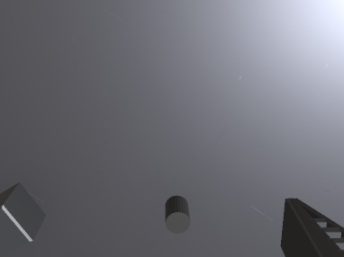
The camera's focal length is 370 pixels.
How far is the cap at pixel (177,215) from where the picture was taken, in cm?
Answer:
25.8
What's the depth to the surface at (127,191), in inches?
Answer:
10.8
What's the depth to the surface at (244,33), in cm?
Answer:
23.7
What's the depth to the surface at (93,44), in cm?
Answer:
23.7
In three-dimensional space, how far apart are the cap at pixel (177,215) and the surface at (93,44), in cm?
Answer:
12.7
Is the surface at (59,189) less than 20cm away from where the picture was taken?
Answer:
No
